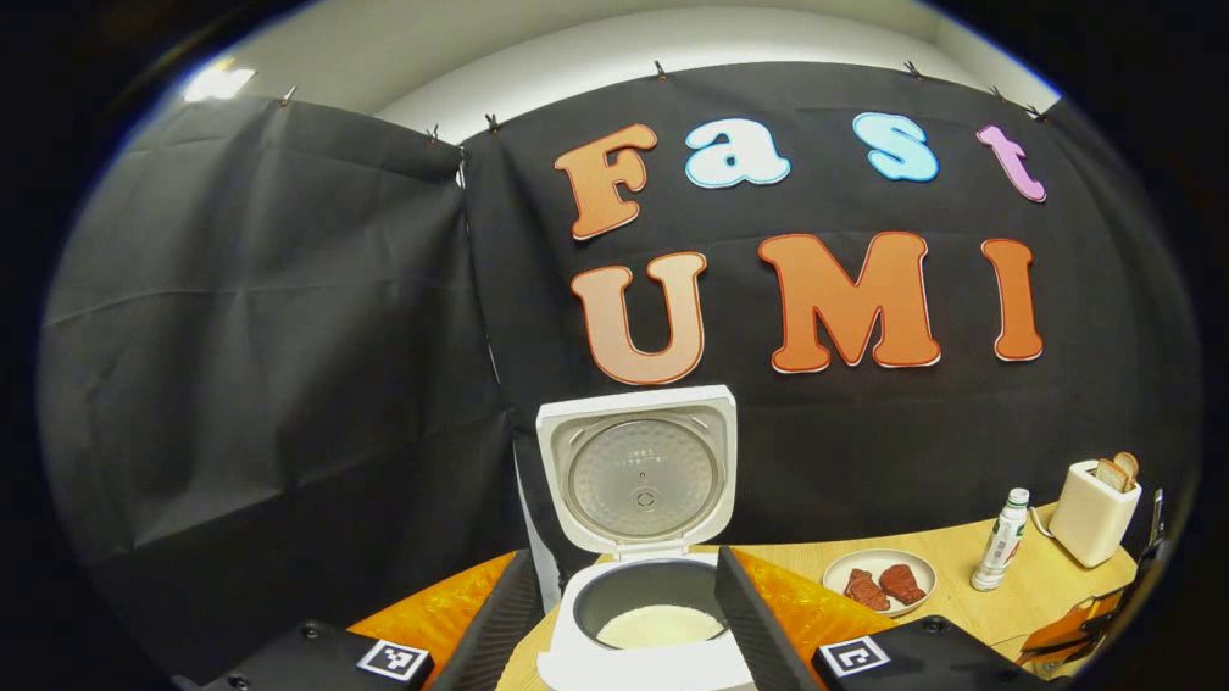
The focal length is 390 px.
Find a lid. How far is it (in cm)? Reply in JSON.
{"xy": [637, 446], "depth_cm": 45.7}
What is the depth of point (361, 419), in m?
0.641
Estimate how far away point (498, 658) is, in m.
0.090
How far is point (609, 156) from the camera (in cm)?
83.7
